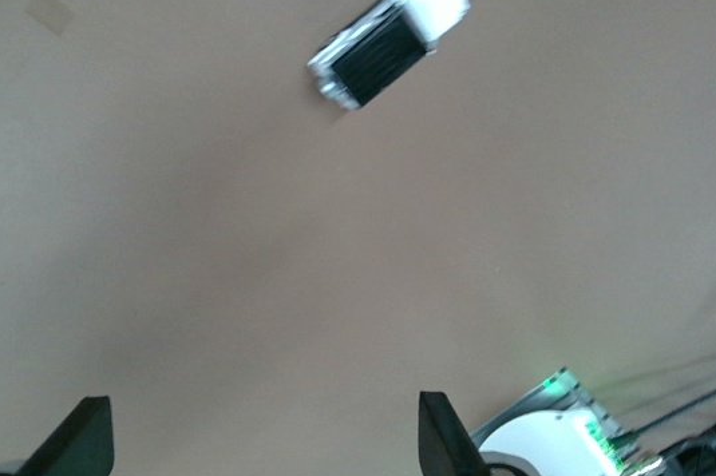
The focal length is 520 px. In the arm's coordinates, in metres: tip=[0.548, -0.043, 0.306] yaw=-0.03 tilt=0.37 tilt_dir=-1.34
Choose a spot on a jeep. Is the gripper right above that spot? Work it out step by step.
Jeep: at (391, 35)
Going straight down, the gripper lands at: (250, 124)
Offset right in the image ~ 0.113 m
Offset up in the image ~ 0.073 m
Image right, in the arm's axes = (cos(yaw), sin(yaw)) = (cos(-0.03), sin(-0.03)) = (1.000, -0.030)
Image up, in the arm's axes = (-sin(yaw), cos(yaw)) = (0.030, 1.000)
Move = offset right * image right + offset up * image up = 0.113 * (1.000, -0.030) + 0.073 * (0.030, 1.000) = (0.115, 0.070) m
New position = tip + move = (0.548, -0.043) + (0.115, 0.070) = (0.663, 0.027) m
Distance to move = sqrt(0.115**2 + 0.070**2) = 0.135 m
Lined up (within 0.02 m)? 0.135 >= 0.02, so no
